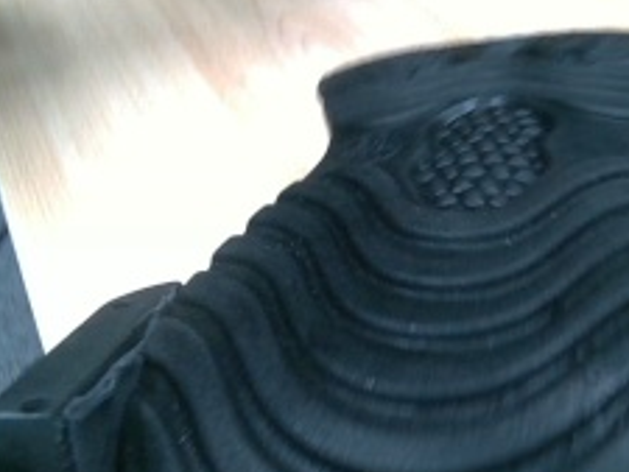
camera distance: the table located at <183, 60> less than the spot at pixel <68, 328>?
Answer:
No
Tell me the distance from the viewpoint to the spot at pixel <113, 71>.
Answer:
10.2 in
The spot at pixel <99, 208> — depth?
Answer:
8.3 in
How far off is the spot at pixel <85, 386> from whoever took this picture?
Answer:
2.7 in
